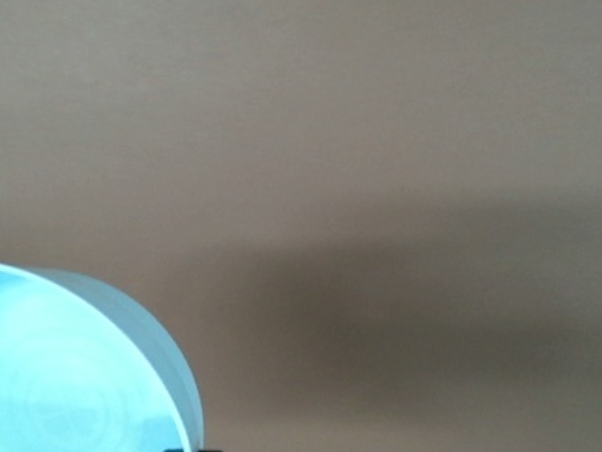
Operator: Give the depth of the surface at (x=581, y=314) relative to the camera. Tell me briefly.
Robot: I'd say 39.8 centimeters.
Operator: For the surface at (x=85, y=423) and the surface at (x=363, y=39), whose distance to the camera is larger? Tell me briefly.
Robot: The surface at (x=363, y=39) is farther.
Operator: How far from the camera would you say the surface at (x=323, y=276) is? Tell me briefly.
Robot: Its depth is about 39.9 centimeters.
